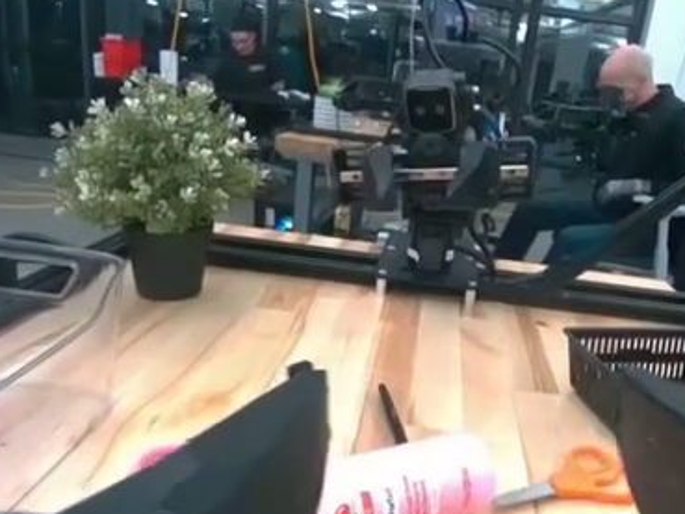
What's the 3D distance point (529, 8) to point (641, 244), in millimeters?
3455

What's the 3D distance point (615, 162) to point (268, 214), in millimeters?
1429

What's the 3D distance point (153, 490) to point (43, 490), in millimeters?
353

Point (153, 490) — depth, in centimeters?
6.3

